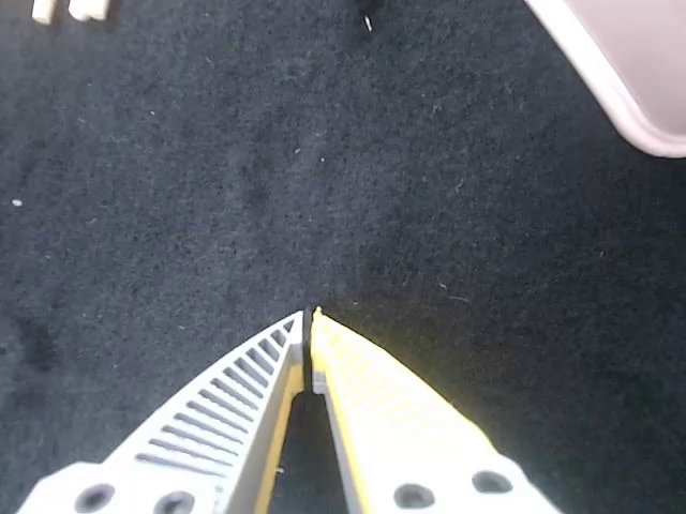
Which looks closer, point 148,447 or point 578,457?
point 148,447

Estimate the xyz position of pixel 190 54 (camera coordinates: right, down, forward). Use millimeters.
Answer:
(-41, -58, 143)

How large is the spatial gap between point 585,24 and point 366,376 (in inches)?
4.73

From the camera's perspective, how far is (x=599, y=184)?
0.461 feet

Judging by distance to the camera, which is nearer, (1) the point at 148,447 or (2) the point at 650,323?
(1) the point at 148,447

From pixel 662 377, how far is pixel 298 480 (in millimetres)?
106

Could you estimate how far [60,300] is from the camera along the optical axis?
0.453 feet

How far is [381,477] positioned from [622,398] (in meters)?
0.097

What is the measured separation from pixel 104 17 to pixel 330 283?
0.335 feet

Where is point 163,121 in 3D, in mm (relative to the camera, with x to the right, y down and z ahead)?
(-49, -38, 142)

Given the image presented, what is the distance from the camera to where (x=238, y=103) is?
0.466 ft

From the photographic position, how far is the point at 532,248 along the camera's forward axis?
0.139m

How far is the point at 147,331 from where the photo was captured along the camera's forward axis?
13.7 centimetres

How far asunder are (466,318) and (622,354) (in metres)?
0.044

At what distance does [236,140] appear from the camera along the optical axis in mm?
141

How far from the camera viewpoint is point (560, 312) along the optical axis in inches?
5.41

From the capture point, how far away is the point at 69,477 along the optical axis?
0.237 ft

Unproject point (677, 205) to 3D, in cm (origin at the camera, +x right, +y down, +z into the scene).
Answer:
(10.0, -1.3, 14.0)

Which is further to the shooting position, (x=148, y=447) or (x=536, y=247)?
(x=536, y=247)

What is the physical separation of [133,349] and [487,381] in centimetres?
9.9

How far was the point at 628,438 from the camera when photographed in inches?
5.32
